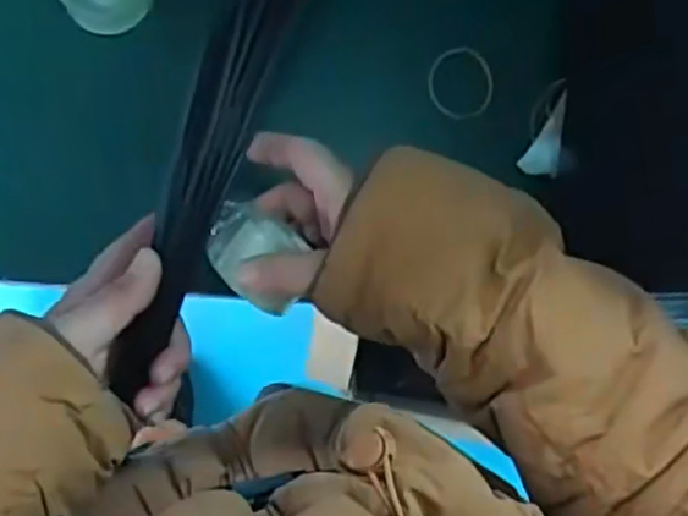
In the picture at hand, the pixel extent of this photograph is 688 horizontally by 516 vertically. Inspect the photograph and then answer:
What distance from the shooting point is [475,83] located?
0.554 metres

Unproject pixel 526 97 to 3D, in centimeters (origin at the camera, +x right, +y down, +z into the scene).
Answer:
(11.7, -10.1, 55.8)

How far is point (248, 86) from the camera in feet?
1.327

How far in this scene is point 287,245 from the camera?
43.5 centimetres

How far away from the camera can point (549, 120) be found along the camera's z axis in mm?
549

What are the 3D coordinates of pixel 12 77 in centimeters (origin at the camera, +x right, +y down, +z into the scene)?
(-21.3, -11.3, 51.0)

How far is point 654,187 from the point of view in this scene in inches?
20.03

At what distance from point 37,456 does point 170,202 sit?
136mm

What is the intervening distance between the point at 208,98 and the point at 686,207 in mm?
287

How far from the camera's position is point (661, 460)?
33.4 centimetres

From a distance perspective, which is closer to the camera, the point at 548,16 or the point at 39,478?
the point at 39,478

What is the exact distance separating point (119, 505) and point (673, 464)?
0.895ft

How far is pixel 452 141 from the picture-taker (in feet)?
1.795

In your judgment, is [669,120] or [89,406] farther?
[669,120]

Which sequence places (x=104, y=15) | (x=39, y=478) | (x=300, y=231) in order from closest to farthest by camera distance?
(x=39, y=478) → (x=300, y=231) → (x=104, y=15)

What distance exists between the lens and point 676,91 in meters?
0.495

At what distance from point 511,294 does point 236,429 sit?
0.201m

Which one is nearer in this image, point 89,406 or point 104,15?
point 89,406

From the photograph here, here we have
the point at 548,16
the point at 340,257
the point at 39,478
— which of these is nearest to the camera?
the point at 39,478

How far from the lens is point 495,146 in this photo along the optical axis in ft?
1.804

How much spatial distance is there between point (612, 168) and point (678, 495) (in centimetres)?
24.6

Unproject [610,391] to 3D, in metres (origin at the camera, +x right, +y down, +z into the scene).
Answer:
(0.114, 0.059, 0.349)
